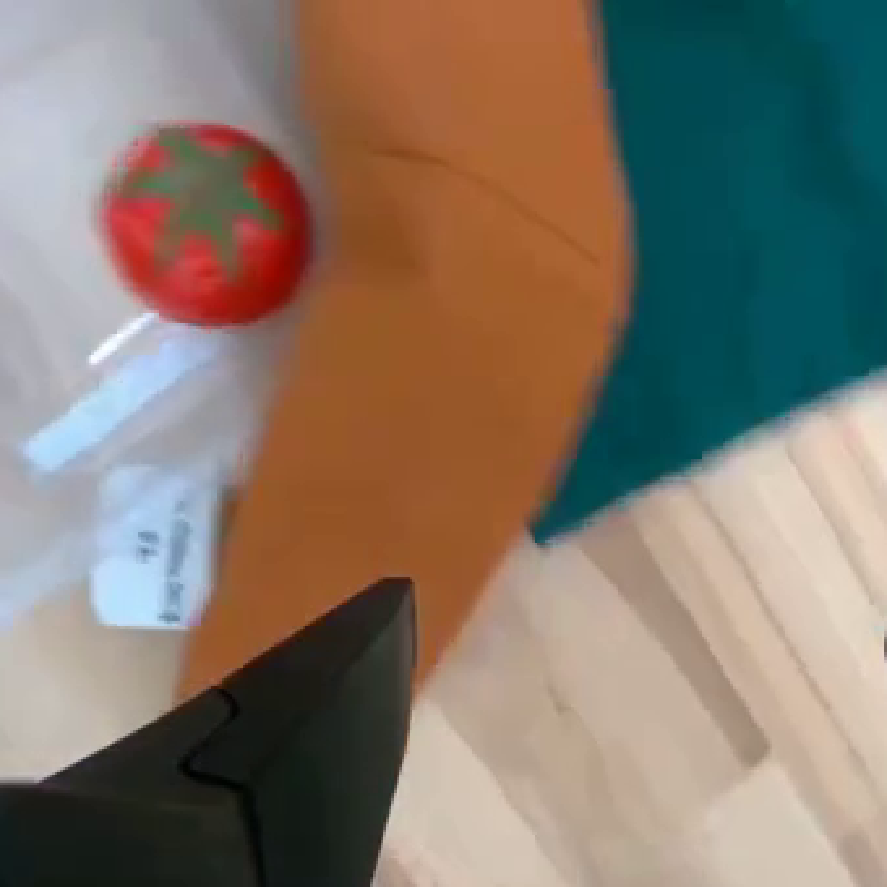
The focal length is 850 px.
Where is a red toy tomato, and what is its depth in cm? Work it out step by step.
Position in the image: (207, 233)
Edge pixels: (103, 224), (311, 224)
Size in the image = 311 − 103 = 208 px
Actual size ≈ 5.2 cm
Depth = focal length × actual size ÷ size in the image = 850 × 5.2 ÷ 208 = 21.2 cm
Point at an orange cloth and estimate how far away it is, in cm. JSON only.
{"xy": [463, 296], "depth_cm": 19.9}
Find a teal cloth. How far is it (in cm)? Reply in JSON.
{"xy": [833, 196], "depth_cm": 30.4}
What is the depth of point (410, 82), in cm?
19.6
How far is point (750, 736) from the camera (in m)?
0.327
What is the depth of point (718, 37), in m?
0.289
